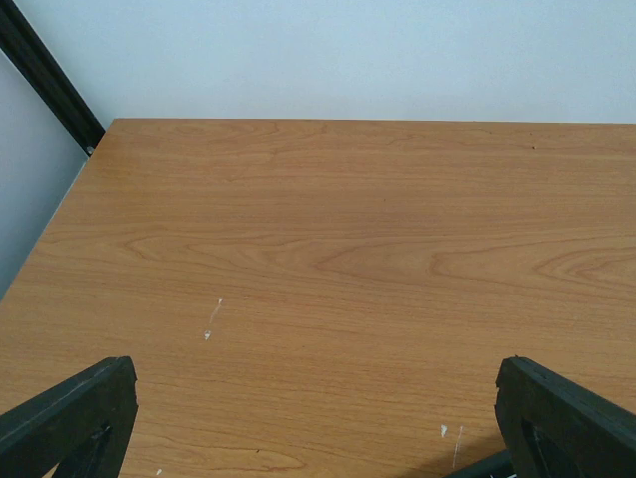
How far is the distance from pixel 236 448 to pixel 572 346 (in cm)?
27.2

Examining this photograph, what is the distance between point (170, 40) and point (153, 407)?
1.226 ft

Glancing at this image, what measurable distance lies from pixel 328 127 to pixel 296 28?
119 mm

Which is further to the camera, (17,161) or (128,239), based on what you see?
(17,161)

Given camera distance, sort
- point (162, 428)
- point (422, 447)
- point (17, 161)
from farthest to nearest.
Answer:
point (17, 161) → point (162, 428) → point (422, 447)

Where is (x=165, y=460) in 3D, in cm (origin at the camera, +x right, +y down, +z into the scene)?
(-11.4, 16.5, 28.6)

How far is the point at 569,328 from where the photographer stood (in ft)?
1.034

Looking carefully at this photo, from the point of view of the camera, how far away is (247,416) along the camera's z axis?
29.9 centimetres

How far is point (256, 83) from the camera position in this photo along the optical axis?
0.459 m

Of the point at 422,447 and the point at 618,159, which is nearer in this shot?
the point at 422,447

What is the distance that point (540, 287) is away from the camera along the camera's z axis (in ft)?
1.107

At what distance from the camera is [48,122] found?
48.9 cm

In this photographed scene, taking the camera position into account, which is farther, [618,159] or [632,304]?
[618,159]

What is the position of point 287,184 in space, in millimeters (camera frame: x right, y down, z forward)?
(-34, -60, 431)

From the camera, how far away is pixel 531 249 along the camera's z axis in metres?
0.358

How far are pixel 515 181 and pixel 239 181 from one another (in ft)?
0.972

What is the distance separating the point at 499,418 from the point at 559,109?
0.450 meters

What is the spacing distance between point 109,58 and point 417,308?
445mm

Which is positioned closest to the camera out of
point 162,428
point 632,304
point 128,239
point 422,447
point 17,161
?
point 422,447

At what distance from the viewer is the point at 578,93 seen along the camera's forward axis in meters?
0.418

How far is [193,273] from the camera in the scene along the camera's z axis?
0.376 m

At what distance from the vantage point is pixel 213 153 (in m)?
0.471

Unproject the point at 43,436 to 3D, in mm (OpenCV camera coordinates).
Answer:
(-45, 33, 63)
